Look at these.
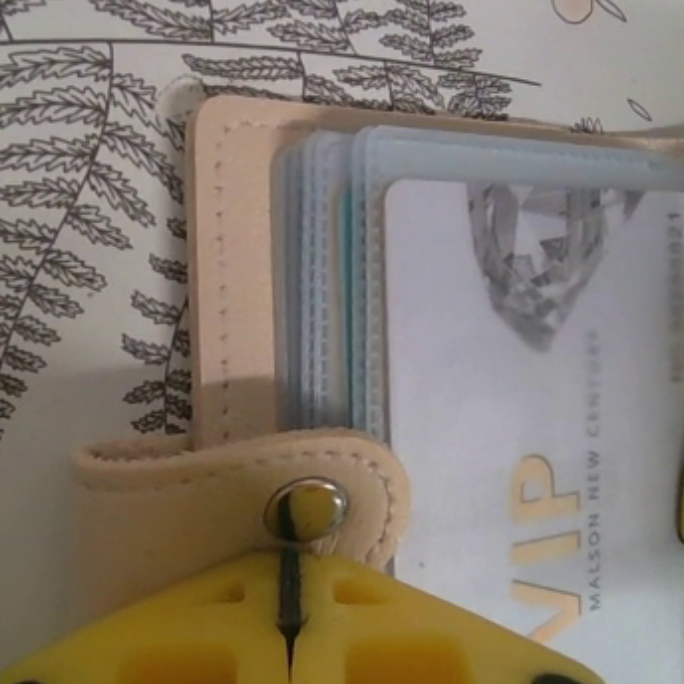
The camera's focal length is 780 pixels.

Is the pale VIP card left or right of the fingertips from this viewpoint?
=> Right
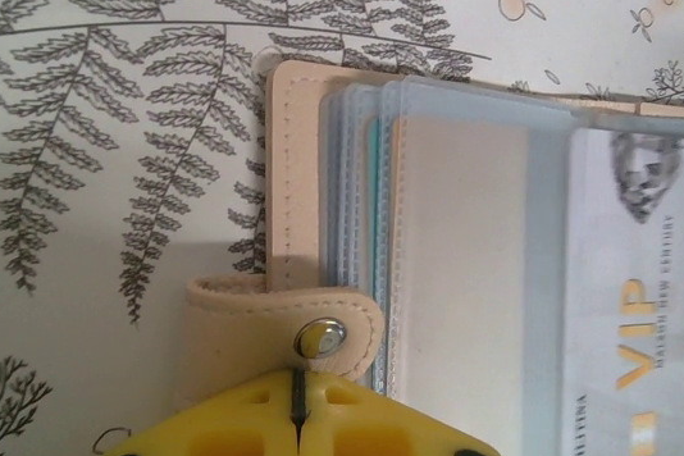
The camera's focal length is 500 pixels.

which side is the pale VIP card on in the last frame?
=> Right
